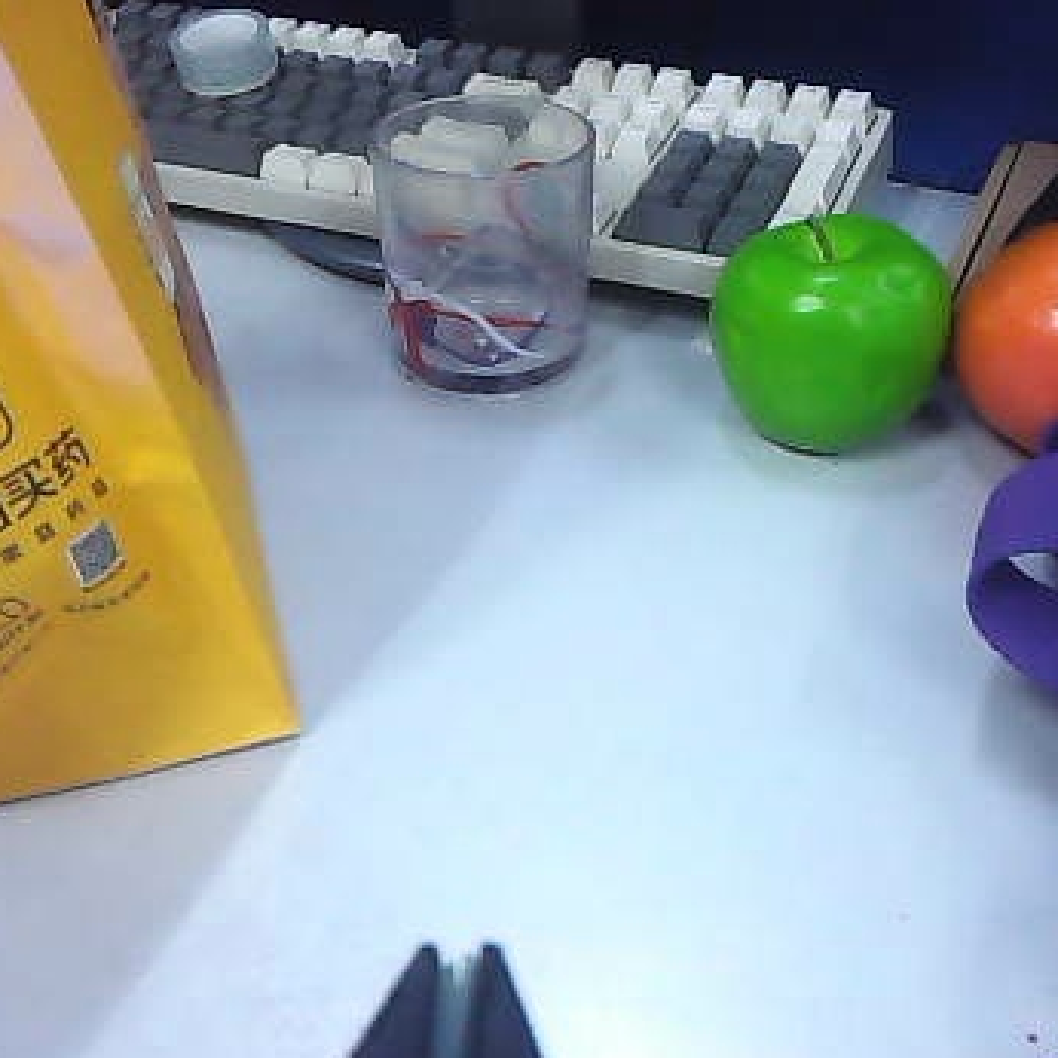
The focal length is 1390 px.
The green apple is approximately 7.6 cm in width.
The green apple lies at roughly 44.5 cm from the camera.
